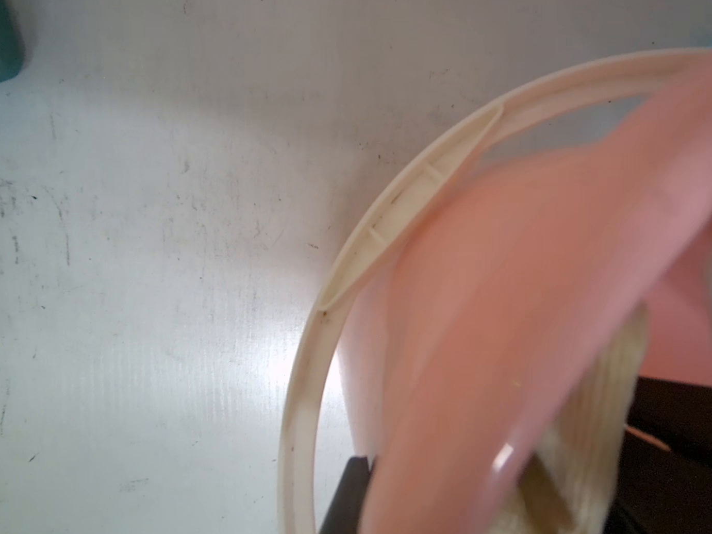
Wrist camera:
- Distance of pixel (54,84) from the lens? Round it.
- Around 0.19 metres
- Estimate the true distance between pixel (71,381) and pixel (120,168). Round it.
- Around 0.12 metres
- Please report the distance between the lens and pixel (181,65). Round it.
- Around 0.19 metres
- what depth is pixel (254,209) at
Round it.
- Around 0.21 metres
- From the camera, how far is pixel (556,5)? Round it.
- Around 0.22 metres
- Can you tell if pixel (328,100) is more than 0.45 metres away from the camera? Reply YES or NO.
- NO
